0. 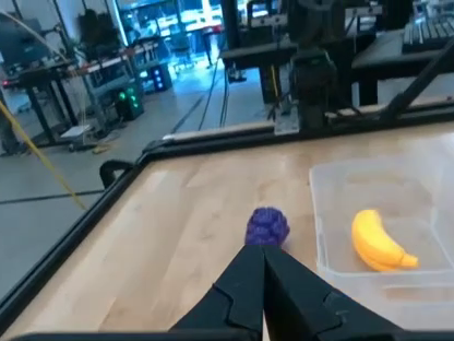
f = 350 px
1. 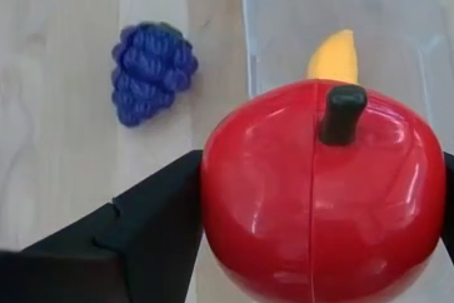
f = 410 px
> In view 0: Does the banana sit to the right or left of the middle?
right
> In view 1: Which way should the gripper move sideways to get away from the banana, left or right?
left
